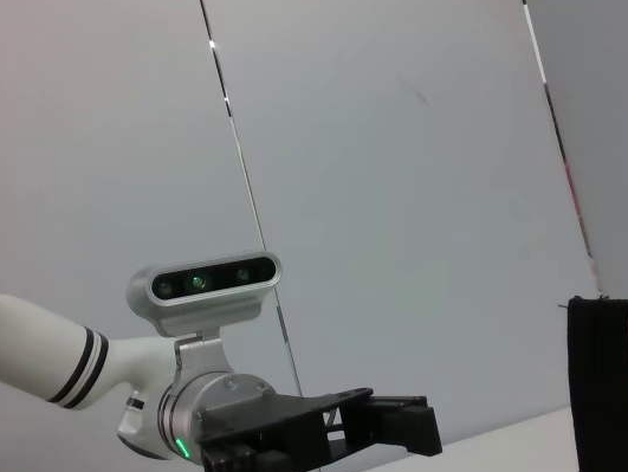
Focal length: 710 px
Work out how far the spot at pixel (82, 25) is from the camera's viewpoint. Give it in mm. Use a full sentence.
Along the camera's viewing axis, the spot at pixel (82, 25) is 847 millimeters out.

Work out how far the spot at pixel (302, 252) is from the camera's viewpoint. Give it in mm. Use a full sentence.
Along the camera's viewing axis, the spot at pixel (302, 252) is 854 millimeters out.

Work out how far the spot at pixel (399, 233) is from the camera's viewpoint. Give it in mm. Use a full sentence.
Along the camera's viewing axis, the spot at pixel (399, 233) is 872 millimeters out.

Work out how far the spot at pixel (252, 209) is from the camera's viewpoint. Give it in mm. Use a full sentence.
Along the camera's viewing axis, the spot at pixel (252, 209) is 850 millimeters out.

